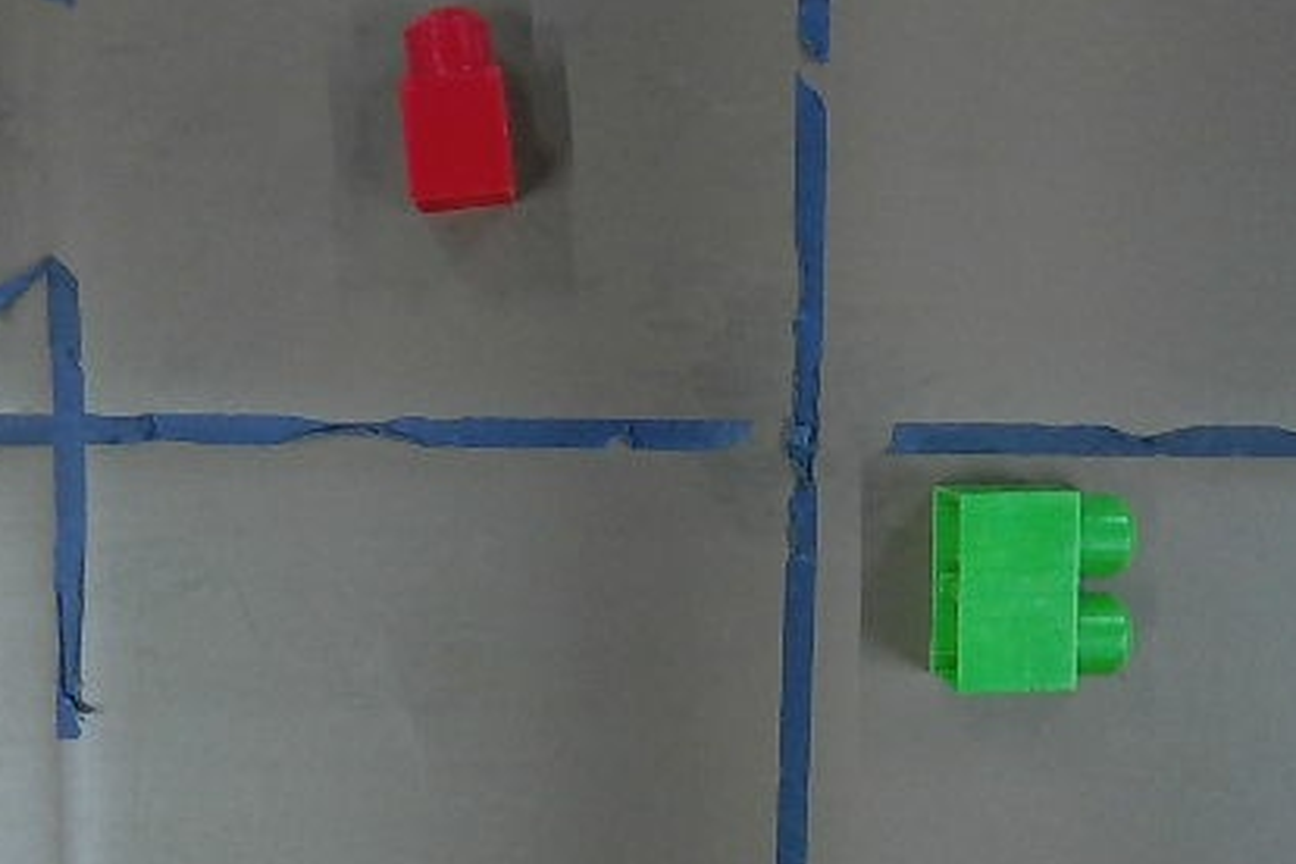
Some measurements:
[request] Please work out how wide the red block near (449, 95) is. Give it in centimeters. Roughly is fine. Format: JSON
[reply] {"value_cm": 3}
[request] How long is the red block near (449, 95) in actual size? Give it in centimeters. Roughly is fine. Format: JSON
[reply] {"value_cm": 6}
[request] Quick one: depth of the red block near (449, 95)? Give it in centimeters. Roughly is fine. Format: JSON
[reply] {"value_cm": 43}
